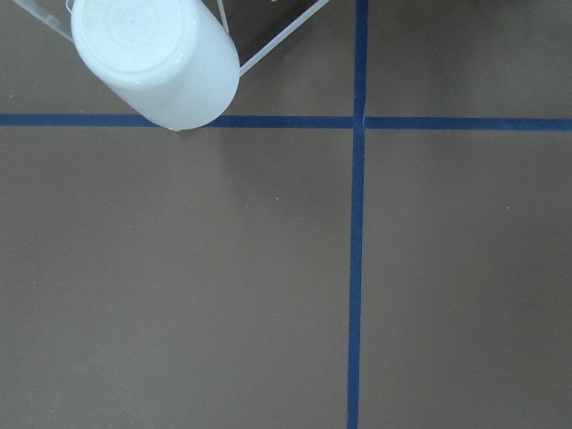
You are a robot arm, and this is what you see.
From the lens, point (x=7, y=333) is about 0.359m away.
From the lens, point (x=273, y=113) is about 0.343m away.
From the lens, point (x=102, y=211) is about 0.350m away.
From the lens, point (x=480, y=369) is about 0.357m away.
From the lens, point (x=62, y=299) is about 0.357m away.
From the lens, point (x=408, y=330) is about 0.355m away.
